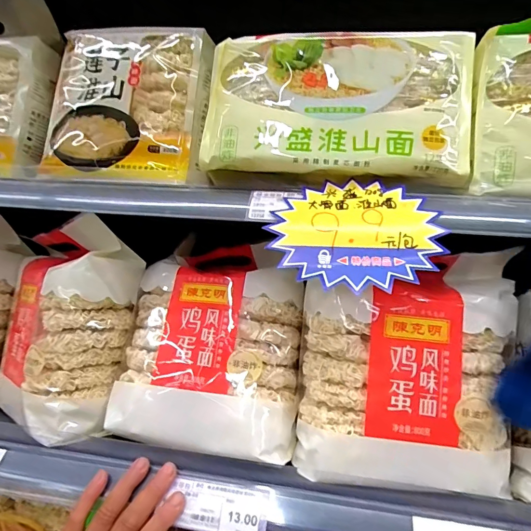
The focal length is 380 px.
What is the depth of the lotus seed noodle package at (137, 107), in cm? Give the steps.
Endpoints: (51, 106), (208, 106)
Actual span ≈ 17.3 cm
Apparent span = 208 − 51 = 157 px
Depth = focal length × actual span ÷ apparent span = 380 × 17.3 ÷ 157 = 41.9 cm
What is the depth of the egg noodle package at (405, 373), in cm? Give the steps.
Endpoints: (445, 256), (445, 491)
Actual span ≈ 22.4 cm
Apparent span = 491 − 256 = 235 px
Depth = focal length × actual span ÷ apparent span = 380 × 22.4 ÷ 235 = 36.2 cm
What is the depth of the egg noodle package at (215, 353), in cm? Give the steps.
Endpoints: (241, 245), (243, 460)
Actual span ≈ 22.6 cm
Apparent span = √((243 − 241)² + (460 − 245)²) = 215 px
Depth = focal length × actual span ÷ apparent span = 380 × 22.6 ÷ 215 = 39.9 cm
